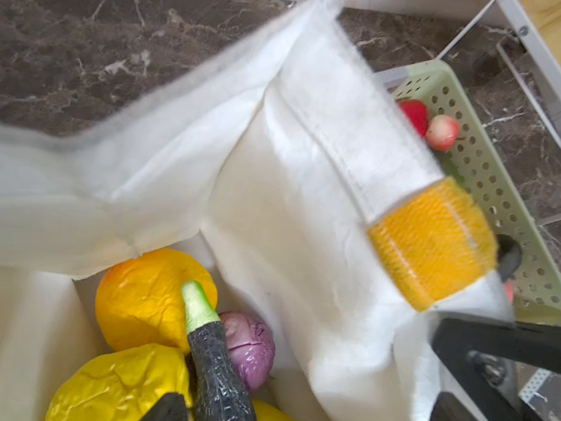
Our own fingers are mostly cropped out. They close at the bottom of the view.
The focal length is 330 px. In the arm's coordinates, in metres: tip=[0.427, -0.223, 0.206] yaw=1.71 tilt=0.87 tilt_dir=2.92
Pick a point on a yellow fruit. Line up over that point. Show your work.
Yellow fruit: at (96, 414)
Where the gripper would land: (229, 381)
Offset right in the image ≈ -0.064 m
Offset up in the image ≈ -0.008 m
Image right, in the arm's axes = (cos(yaw), sin(yaw)) = (cos(1.71), sin(1.71)) = (-0.139, 0.990)
Image up, in the arm's axes = (-sin(yaw), cos(yaw)) = (-0.990, -0.139)
Move = offset right × image right + offset up × image up = -0.064 × (-0.139, 0.990) + (-0.008) × (-0.990, -0.139) = (0.017, -0.062) m
Goal = tip + move = (0.427, -0.223) + (0.017, -0.062) = (0.444, -0.285) m
Length of the move = √(0.017² + (-0.062)²) = 0.064 m
Lined up before moving (within 0.02 m)? 0.064 ≥ 0.02, so no
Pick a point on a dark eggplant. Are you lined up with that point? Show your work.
Dark eggplant: at (222, 408)
Where the gripper would land: (229, 381)
Offset right in the image ≈ -0.003 m
Offset up in the image ≈ -0.013 m
Image right, in the arm's axes = (cos(yaw), sin(yaw)) = (cos(1.71), sin(1.71)) = (-0.139, 0.990)
Image up, in the arm's axes = (-sin(yaw), cos(yaw)) = (-0.990, -0.139)
Move = offset right × image right + offset up × image up = -0.003 × (-0.139, 0.990) + (-0.013) × (-0.990, -0.139) = (0.013, -0.001) m
Goal = tip + move = (0.427, -0.223) + (0.013, -0.001) = (0.440, -0.224) m
Length of the move = √(0.013² + (-0.001)²) = 0.013 m
Lined up (within 0.02 m)? 0.013 < 0.02, so yes
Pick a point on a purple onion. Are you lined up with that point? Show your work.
Purple onion: at (250, 347)
Where the gripper would land: (229, 381)
Offset right in the image ≈ 0.016 m
Offset up in the image ≈ 0.018 m
Image right, in the arm's axes = (cos(yaw), sin(yaw)) = (cos(1.71), sin(1.71)) = (-0.139, 0.990)
Image up, in the arm's axes = (-sin(yaw), cos(yaw)) = (-0.990, -0.139)
Move = offset right × image right + offset up × image up = 0.016 × (-0.139, 0.990) + 0.018 × (-0.990, -0.139) = (-0.020, 0.013) m
Goal = tip + move = (0.427, -0.223) + (-0.020, 0.013) = (0.407, -0.210) m
Length of the move = √((-0.020)² + 0.013²) = 0.024 m
Lined up (within 0.02 m)? 0.024 ≥ 0.02, so no
